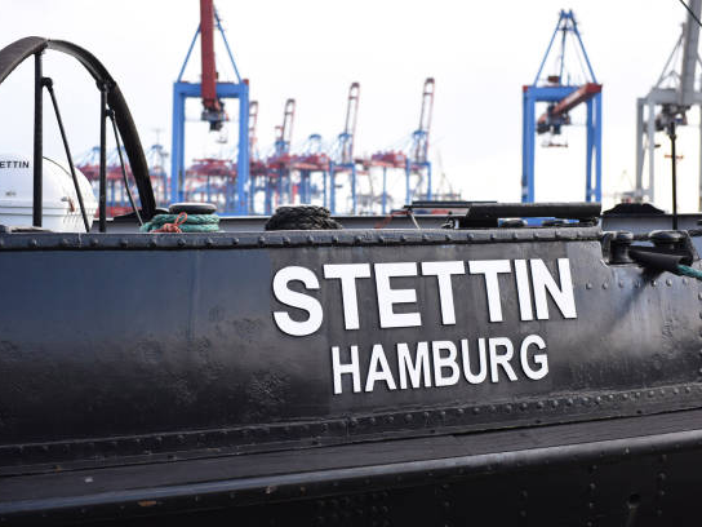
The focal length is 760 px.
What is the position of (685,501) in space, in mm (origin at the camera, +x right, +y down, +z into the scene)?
(1394, 991, 3188)

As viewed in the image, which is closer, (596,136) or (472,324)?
(472,324)

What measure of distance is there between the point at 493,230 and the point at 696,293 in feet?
3.40

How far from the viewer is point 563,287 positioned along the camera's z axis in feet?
10.5

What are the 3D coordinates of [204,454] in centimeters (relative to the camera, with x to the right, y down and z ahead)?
(-51, 67, 267)

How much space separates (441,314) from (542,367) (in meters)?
0.50

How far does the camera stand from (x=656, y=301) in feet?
11.0

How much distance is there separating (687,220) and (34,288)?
8.26 meters

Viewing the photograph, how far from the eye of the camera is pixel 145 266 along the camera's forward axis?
2697 mm

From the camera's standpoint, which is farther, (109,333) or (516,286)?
(516,286)

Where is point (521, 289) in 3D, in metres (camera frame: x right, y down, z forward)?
(0.70, 0.11, 3.14)

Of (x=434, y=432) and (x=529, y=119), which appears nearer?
(x=434, y=432)

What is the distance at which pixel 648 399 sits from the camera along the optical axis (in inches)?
130

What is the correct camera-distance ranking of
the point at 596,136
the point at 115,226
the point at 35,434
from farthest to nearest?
1. the point at 596,136
2. the point at 115,226
3. the point at 35,434

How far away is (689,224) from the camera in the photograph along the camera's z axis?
918 centimetres

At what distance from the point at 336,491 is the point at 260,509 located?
0.87 feet

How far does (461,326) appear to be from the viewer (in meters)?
3.03

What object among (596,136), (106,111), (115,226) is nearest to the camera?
(106,111)

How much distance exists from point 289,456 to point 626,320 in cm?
158

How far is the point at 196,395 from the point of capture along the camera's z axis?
269 centimetres

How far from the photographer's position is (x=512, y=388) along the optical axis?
3.08m

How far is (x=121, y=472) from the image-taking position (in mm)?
2537

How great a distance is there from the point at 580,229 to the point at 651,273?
39 cm
